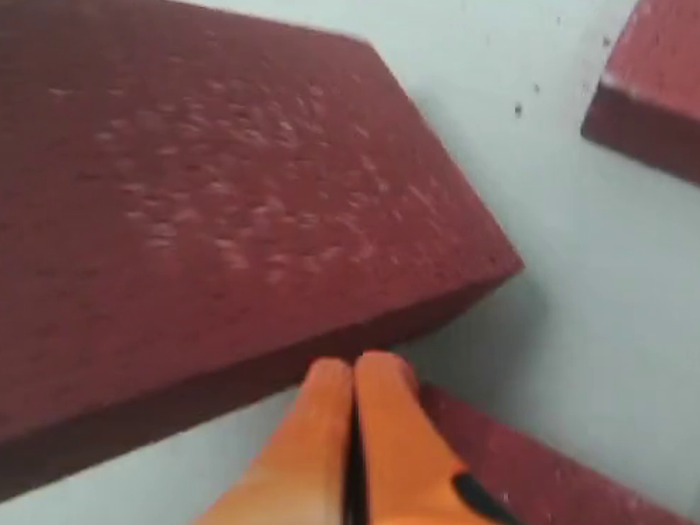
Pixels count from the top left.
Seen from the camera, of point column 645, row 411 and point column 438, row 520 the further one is point column 645, row 411.
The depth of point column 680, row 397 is 26 cm.
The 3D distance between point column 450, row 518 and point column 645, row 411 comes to 21 cm.
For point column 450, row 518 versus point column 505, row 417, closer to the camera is point column 450, row 518.
